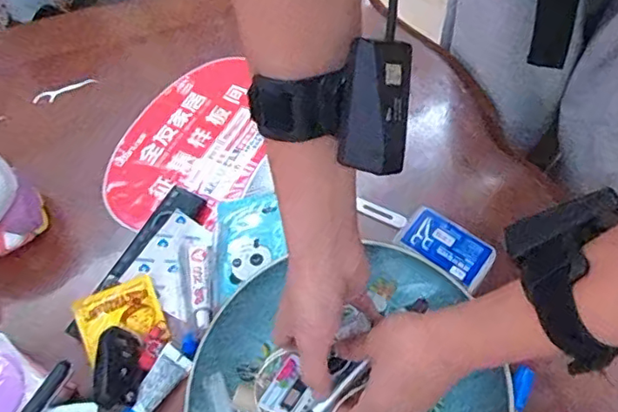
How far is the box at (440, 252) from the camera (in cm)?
49.9
